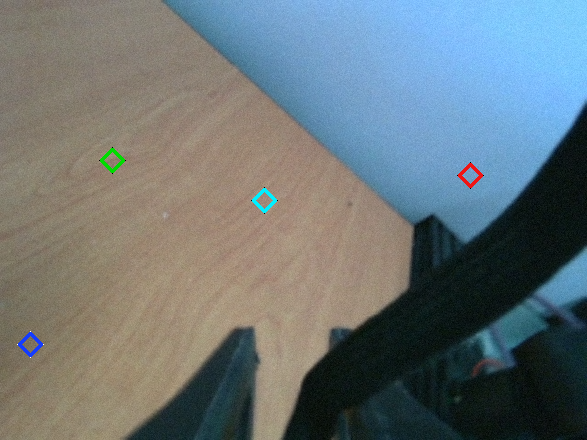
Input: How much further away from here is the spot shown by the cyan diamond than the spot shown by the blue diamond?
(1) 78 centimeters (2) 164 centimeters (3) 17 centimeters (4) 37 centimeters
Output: (3) 17 centimeters
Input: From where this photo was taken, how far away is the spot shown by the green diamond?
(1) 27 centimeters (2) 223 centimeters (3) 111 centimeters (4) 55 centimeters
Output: (1) 27 centimeters
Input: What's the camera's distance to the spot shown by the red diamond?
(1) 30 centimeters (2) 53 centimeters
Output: (2) 53 centimeters
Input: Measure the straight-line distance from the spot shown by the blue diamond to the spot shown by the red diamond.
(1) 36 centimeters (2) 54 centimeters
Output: (2) 54 centimeters
